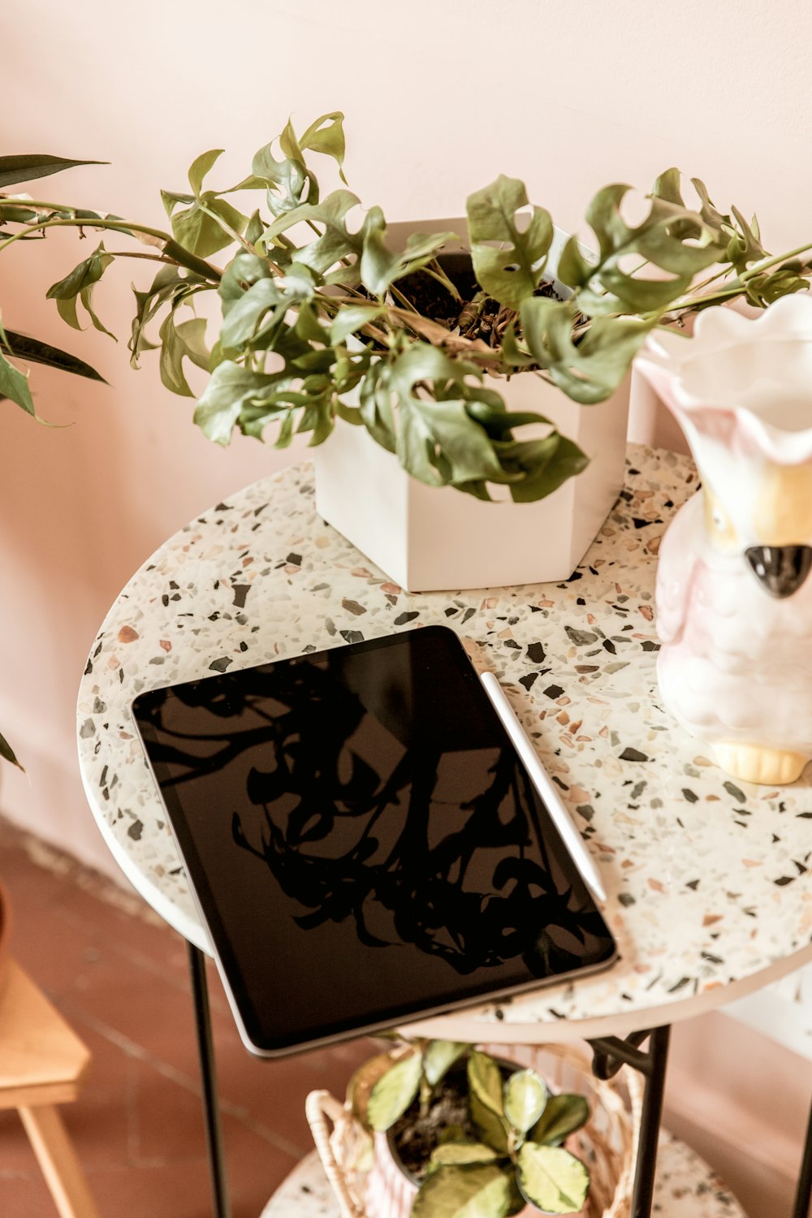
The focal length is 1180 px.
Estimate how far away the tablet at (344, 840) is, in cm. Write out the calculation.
Edges: (313, 652), (435, 1014)
Actual size ≈ 19.4 cm
Apparent size = √((435 - 313)² + (1014 - 652)²) = 382 px
Distance from the camera = focal length × actual size / apparent size = 1180 × 19.4 / 382 = 59.9 cm
